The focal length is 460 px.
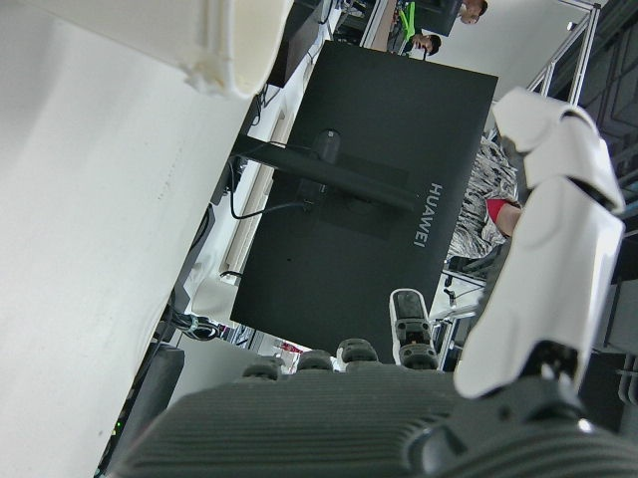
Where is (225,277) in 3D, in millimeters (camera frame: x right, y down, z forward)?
(-211, 78, 1032)

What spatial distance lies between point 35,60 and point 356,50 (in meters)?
0.667

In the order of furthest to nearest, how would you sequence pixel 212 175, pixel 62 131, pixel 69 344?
1. pixel 212 175
2. pixel 69 344
3. pixel 62 131

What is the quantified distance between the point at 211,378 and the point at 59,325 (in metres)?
0.530

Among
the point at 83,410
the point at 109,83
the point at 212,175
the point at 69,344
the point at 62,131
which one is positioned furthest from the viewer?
the point at 212,175

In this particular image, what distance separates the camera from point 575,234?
0.102 metres

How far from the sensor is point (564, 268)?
10.1cm

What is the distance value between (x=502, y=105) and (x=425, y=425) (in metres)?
0.100

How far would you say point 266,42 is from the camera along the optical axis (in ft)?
0.749

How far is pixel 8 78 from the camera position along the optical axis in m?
0.232

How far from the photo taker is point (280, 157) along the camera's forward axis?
2.281ft

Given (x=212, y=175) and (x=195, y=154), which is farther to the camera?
(x=212, y=175)

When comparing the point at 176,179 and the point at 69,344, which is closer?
the point at 69,344

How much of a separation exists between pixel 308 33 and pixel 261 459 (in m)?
0.842

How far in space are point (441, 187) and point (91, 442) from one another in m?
0.602

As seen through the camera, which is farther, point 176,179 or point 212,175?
point 212,175

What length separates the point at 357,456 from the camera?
0.315 ft

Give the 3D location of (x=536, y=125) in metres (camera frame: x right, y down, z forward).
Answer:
(0.060, -0.033, 0.129)

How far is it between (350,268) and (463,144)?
280 millimetres

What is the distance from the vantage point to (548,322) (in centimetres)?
9.9

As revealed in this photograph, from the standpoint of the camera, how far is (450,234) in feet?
2.479

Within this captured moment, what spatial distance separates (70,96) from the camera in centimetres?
27.9

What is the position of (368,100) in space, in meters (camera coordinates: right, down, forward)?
(0.083, -0.247, 0.802)
